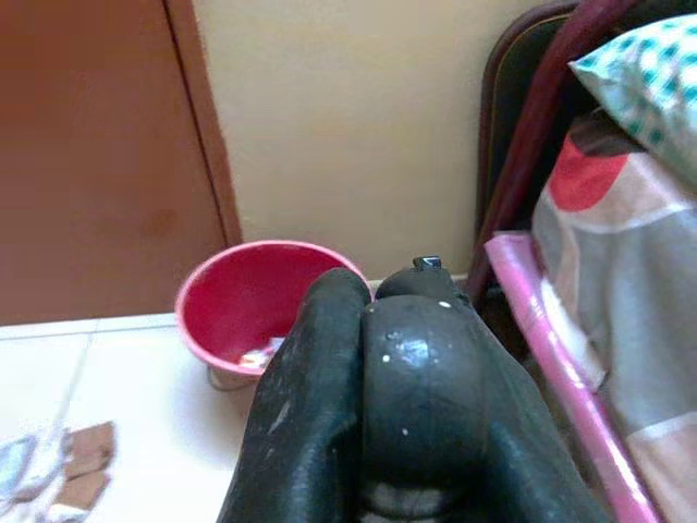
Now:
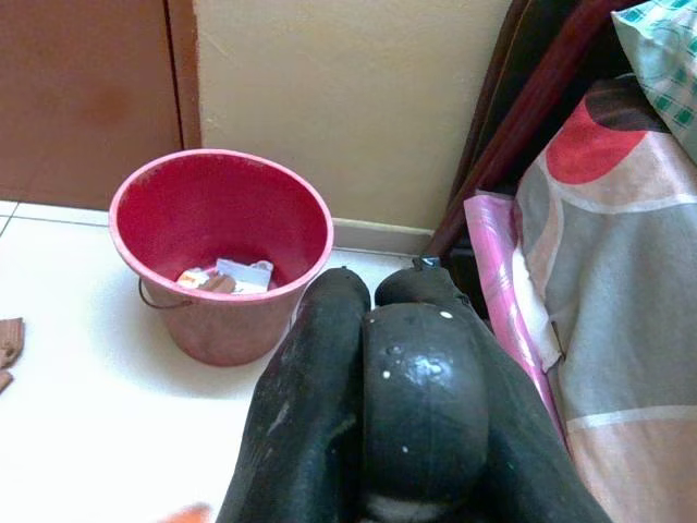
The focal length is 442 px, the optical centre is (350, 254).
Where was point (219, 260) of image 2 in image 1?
[273, 339]
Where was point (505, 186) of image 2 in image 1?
[520, 224]
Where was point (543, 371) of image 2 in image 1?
[593, 390]
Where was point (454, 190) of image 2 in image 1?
[475, 235]
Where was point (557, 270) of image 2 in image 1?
[582, 292]
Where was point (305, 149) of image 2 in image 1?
[333, 226]
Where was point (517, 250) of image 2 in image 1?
[545, 280]
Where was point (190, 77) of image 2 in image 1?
[225, 186]
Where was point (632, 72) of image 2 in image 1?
[600, 107]
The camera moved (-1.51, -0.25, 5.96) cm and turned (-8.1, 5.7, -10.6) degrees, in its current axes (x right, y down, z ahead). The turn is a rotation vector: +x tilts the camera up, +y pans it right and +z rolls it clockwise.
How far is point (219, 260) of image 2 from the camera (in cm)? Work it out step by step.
Match in image 1: (273, 339)
Lens distortion: small
Corrected for the turn = (273, 339) rotated by (8.1, -5.7, 10.6) degrees = (220, 257)
Parallax in y = 257 - 260 = -3 px, too small to triangulate
Depth by eye ≈ 80.8 cm
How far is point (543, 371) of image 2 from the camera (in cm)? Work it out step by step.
Match in image 1: (593, 390)
Lens distortion: small
Corrected for the turn = (593, 390) rotated by (8.1, -5.7, 10.6) degrees = (510, 355)
Parallax in x = 510 - 543 = -33 px
Pixels from centre = 510 - 350 = 160 px
Depth = (focal length * move right - pixels from centre * move ahead) / parallax = (442 * (-1.51) - 160 * 5.96) / (-33) = (-667.42 - 953.6) / (-33) = -1621.02 / (-33) = 49.1 cm
